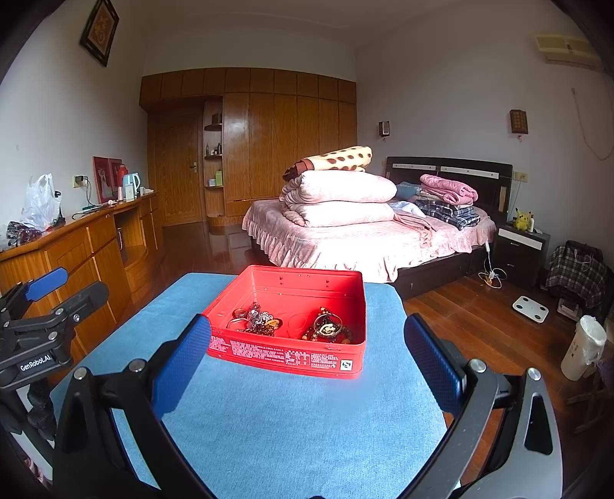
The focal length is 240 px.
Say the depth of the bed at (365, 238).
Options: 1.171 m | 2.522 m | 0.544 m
1.171 m
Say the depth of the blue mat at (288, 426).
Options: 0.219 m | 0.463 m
0.219 m
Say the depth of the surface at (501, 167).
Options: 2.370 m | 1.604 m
1.604 m
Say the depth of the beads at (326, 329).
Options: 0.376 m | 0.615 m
0.376 m
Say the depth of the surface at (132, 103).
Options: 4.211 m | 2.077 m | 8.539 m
2.077 m
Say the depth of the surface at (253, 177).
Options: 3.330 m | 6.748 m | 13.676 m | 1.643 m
3.330 m
